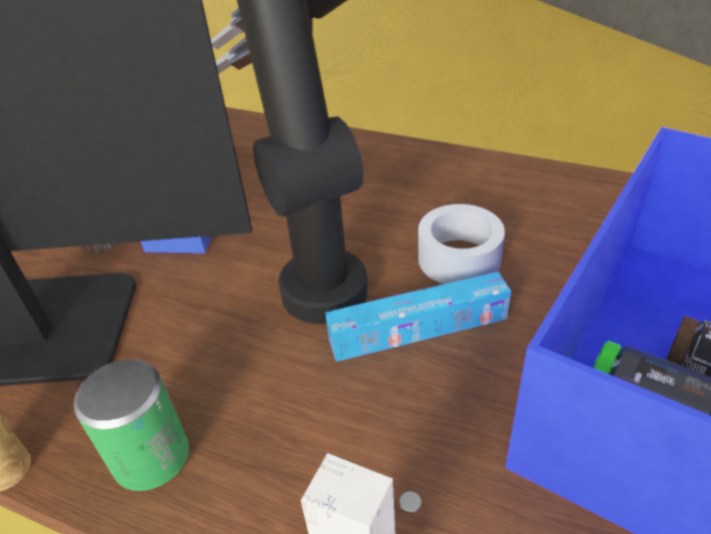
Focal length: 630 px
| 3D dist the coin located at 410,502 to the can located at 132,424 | 0.25 meters. |
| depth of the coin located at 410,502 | 0.56 meters. |
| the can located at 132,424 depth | 0.53 meters. |
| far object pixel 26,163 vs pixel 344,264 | Pixel 344,264. |
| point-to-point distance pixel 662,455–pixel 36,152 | 0.60 meters. |
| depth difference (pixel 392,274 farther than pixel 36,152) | 0.20 meters. |
